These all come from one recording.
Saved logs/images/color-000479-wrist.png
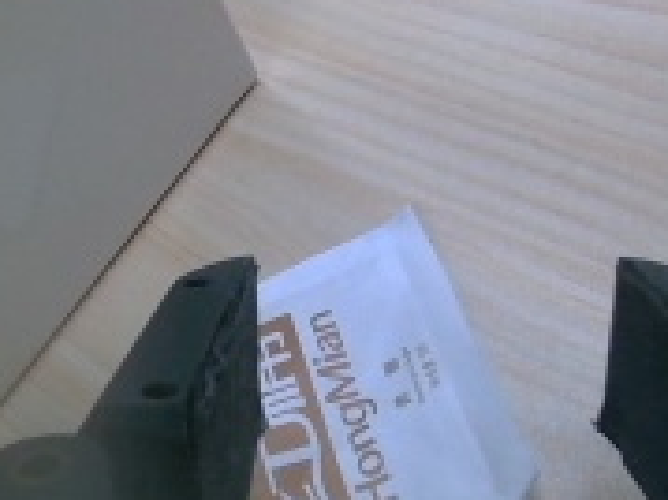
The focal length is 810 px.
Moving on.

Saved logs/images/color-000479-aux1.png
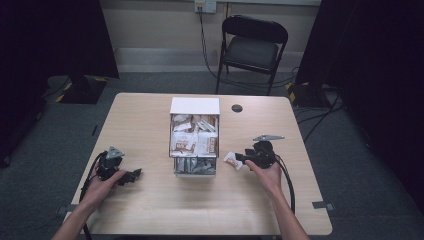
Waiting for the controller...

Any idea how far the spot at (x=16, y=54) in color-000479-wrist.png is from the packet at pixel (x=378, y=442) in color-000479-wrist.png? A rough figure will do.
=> 92 millimeters
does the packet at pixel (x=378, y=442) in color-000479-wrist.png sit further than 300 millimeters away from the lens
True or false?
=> false
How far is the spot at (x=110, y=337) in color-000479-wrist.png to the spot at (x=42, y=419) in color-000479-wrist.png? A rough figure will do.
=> 21 millimeters
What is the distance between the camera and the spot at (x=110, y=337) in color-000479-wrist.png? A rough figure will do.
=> 168 millimeters
